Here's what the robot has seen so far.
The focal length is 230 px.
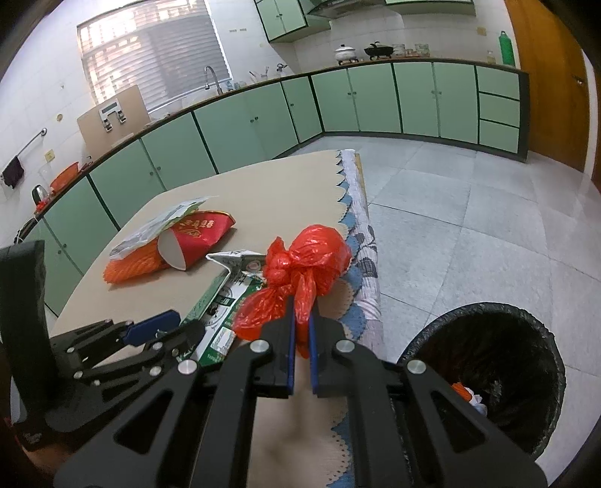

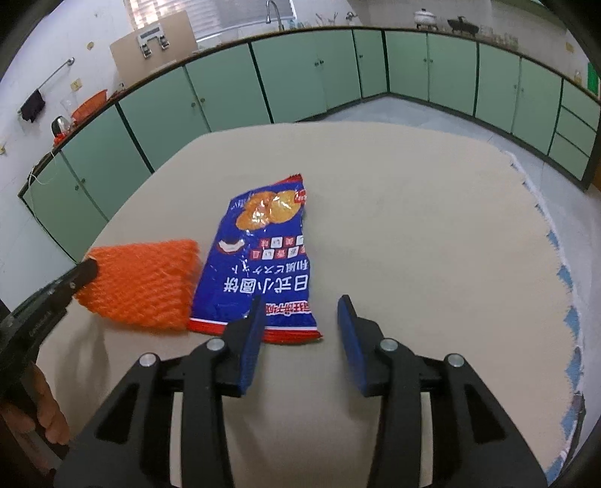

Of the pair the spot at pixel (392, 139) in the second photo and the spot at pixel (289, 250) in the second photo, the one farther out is the spot at pixel (392, 139) in the second photo.
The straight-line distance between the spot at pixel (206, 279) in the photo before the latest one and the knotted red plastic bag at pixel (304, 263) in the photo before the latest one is 13.4 cm.
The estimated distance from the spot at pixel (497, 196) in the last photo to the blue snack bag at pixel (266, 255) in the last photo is 20.4 cm.
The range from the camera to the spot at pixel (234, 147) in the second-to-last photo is 161.2 cm.
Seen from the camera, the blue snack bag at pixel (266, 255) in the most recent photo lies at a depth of 15.6 cm.
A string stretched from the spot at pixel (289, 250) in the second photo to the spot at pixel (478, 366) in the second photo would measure 14.0 cm.
